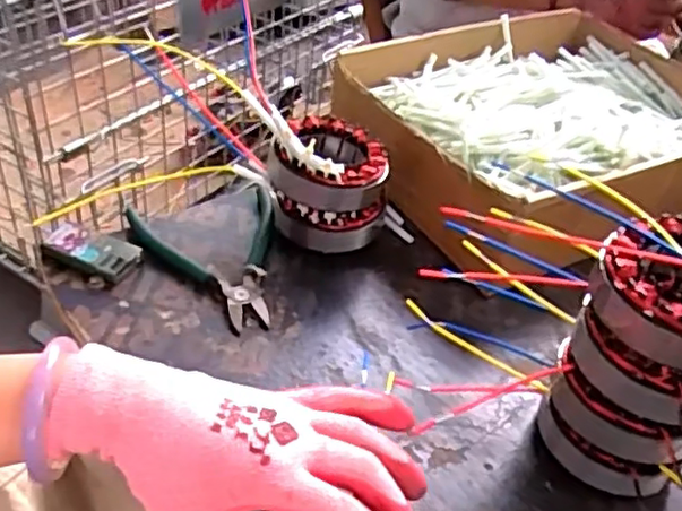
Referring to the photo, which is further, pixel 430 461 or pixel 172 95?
pixel 172 95

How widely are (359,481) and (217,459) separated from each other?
0.227 ft

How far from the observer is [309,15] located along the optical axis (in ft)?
4.57

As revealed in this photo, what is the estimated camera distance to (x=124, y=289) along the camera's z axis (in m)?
0.52

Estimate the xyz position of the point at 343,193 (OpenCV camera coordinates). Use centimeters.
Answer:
(0.2, -4.4, 51.8)

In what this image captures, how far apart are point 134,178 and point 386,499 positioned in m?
0.84

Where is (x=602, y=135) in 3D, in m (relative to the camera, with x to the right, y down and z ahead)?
(0.206, -0.095, 0.576)

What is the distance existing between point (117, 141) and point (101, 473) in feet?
2.12

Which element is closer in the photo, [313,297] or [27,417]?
[27,417]

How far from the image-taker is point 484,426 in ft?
1.52

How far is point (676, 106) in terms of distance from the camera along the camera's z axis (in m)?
0.70

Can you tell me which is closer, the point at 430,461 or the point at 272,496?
the point at 272,496

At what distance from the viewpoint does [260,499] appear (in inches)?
13.15

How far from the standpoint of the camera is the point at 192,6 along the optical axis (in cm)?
111.6

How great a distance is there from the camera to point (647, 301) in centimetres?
34.2

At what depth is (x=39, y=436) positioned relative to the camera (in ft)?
1.12

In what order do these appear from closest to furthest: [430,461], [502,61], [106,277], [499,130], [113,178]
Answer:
1. [430,461]
2. [106,277]
3. [499,130]
4. [502,61]
5. [113,178]

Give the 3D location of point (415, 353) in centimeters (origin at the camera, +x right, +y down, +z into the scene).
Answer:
(5.1, 6.7, 50.2)

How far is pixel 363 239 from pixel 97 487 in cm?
26.2

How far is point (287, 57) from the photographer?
1.37 meters

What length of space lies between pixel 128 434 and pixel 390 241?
0.30 m

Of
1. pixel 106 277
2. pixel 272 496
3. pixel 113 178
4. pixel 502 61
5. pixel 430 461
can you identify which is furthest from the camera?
pixel 113 178

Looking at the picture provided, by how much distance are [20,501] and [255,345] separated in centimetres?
16.7
